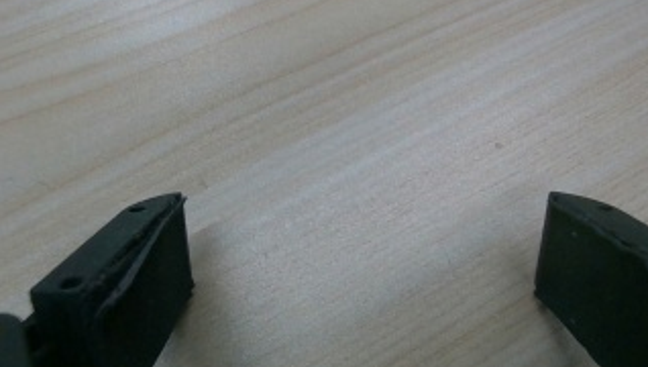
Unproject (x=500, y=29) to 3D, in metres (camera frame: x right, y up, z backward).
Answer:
(0.053, 0.046, -0.131)

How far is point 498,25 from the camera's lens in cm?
13.2

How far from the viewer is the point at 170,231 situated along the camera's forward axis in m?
0.080

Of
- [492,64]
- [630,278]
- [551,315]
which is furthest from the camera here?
[492,64]

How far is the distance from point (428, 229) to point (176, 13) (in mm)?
97

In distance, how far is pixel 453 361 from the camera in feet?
0.316

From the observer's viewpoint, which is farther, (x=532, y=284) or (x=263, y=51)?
(x=263, y=51)

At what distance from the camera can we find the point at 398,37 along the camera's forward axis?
0.130m

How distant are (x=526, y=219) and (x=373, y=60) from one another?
0.060 m

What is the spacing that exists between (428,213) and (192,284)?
0.193ft

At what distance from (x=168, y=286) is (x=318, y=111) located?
0.203ft

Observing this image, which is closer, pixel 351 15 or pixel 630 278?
pixel 630 278

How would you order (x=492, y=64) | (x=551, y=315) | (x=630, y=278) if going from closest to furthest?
(x=630, y=278) < (x=551, y=315) < (x=492, y=64)

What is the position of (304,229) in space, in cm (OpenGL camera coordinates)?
(-0.5, -1.1, -10.8)

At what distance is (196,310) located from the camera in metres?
0.101

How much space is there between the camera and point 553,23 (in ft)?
0.433

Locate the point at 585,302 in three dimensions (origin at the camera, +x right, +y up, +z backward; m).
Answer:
(0.046, -0.021, -0.076)

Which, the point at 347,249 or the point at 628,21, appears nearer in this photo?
the point at 347,249

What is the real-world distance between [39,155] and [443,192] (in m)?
0.105

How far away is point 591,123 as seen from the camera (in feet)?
0.390

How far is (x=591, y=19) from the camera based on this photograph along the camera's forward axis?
133mm

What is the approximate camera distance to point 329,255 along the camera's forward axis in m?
0.105
